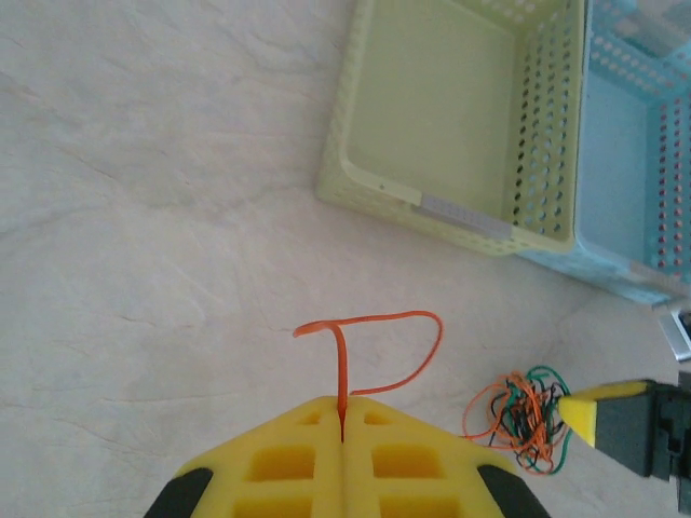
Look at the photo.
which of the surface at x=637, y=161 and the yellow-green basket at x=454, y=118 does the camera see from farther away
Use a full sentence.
Of the surface at x=637, y=161 and the yellow-green basket at x=454, y=118, the more remote from the camera is the surface at x=637, y=161.
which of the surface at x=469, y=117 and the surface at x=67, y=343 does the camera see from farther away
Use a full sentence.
Of the surface at x=469, y=117 and the surface at x=67, y=343, the more remote from the camera is the surface at x=469, y=117.
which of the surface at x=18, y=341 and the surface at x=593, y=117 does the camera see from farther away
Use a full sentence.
Of the surface at x=18, y=341 and the surface at x=593, y=117, the more remote from the camera is the surface at x=593, y=117.
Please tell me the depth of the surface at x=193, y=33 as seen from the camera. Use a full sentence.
In camera coordinates, the surface at x=193, y=33 has a depth of 34.0 cm.
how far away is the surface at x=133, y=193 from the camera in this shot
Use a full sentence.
The surface at x=133, y=193 lies at roughly 30.2 cm from the camera.
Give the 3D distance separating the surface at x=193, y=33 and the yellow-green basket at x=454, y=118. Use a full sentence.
The estimated distance from the yellow-green basket at x=454, y=118 to the surface at x=193, y=33 is 25.1 cm.
